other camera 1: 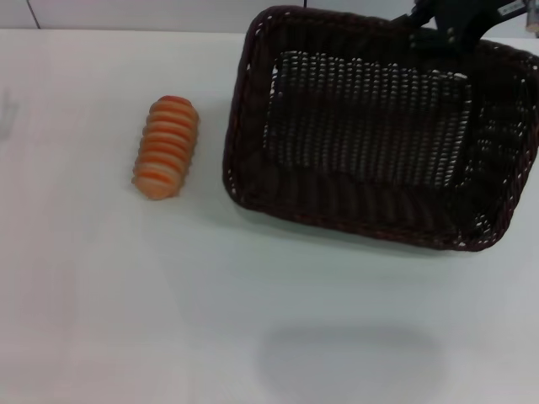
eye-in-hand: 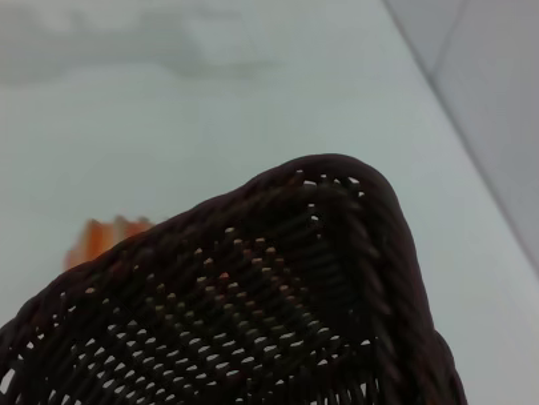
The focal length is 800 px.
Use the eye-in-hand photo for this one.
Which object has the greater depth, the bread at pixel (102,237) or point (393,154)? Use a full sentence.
Of the bread at pixel (102,237) and point (393,154), the one sitting further away is point (393,154).
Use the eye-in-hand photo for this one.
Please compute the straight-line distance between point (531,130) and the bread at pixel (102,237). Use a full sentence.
distance from point (531,130) to the bread at pixel (102,237) is roughly 0.29 meters
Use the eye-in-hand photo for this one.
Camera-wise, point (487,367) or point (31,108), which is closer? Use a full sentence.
Between point (487,367) and point (31,108), the one closer to the camera is point (487,367).
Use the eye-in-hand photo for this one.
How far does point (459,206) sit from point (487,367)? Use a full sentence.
The straight-line distance between point (487,367) and point (459,206) is 0.14 meters.
